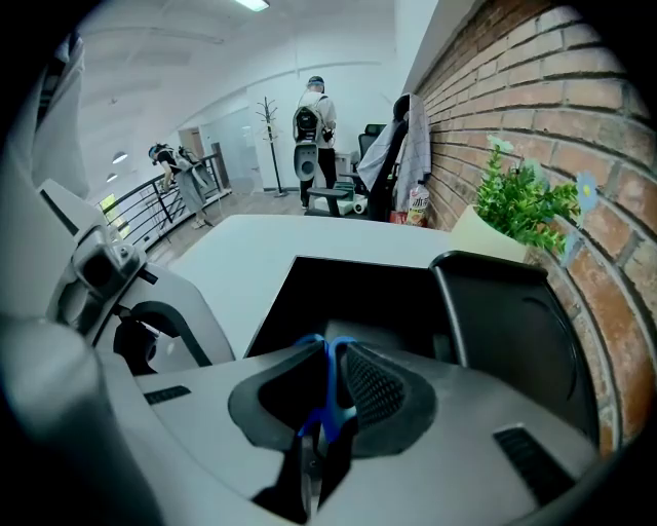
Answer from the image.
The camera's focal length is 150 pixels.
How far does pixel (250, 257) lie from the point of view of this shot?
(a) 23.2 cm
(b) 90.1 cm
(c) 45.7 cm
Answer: a
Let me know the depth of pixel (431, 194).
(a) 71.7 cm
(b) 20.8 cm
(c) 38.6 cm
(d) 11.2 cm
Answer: a
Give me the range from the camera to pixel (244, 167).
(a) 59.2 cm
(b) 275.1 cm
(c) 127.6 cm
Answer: b
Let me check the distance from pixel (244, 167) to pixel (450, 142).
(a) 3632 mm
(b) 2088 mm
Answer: a
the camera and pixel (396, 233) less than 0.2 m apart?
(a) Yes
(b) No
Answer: b
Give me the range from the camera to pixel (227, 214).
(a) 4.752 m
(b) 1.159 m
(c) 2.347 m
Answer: c
